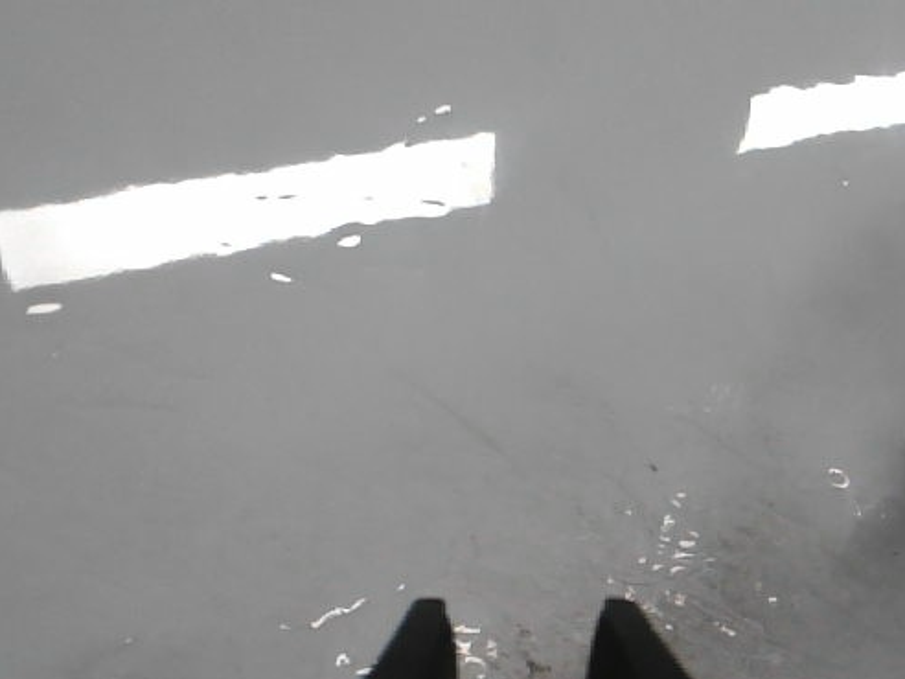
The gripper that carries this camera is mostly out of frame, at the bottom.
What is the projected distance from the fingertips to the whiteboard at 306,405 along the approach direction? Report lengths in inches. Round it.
about 4 in
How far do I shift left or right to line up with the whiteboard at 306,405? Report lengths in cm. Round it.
left: 5 cm
